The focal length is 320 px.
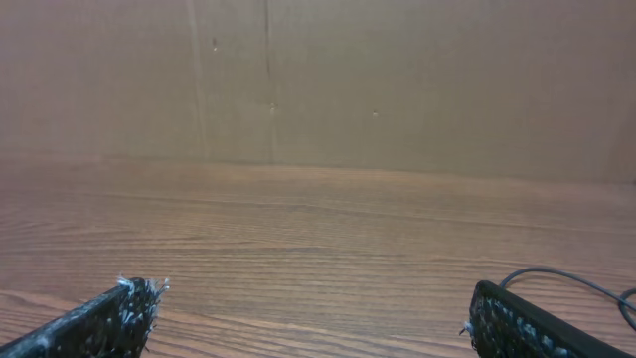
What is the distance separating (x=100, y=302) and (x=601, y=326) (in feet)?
1.337

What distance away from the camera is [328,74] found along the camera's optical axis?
57.2cm

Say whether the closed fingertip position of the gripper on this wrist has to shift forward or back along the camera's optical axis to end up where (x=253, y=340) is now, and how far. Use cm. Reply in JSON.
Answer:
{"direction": "forward", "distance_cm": 19.5}

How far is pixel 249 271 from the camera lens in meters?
0.370

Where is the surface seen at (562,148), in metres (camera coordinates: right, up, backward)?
(0.438, 0.050, -0.564)

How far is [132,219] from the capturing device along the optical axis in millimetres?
473

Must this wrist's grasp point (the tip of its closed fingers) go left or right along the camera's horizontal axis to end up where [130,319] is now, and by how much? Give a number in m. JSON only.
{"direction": "left", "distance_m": 0.047}

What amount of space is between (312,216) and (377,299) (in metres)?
0.176

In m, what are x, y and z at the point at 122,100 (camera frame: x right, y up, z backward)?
(-0.391, 0.155, -0.650)

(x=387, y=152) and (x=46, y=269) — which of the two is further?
(x=387, y=152)

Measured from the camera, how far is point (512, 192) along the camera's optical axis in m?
0.541

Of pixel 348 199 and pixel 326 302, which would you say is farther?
pixel 348 199

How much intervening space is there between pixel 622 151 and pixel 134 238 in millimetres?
792

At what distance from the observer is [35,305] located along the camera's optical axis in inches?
12.81

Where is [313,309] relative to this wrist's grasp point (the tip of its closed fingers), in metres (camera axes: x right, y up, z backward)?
(-0.001, -0.097, -0.226)

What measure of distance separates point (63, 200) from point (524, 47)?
78.7 centimetres

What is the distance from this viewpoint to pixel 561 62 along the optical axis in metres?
0.512

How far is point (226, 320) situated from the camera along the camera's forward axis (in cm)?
30.9

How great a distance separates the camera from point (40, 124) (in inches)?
27.66

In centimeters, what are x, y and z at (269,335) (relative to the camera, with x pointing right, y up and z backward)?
(-4.1, -14.5, -29.4)

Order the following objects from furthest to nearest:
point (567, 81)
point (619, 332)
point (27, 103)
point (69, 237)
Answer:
point (27, 103) > point (567, 81) > point (69, 237) > point (619, 332)

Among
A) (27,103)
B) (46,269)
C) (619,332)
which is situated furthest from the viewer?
(27,103)

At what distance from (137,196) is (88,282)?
20.6 cm

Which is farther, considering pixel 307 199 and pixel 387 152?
pixel 387 152

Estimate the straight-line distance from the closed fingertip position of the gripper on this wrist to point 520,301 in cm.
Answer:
5.3

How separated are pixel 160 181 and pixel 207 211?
158 mm

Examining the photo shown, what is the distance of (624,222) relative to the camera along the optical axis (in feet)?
1.505
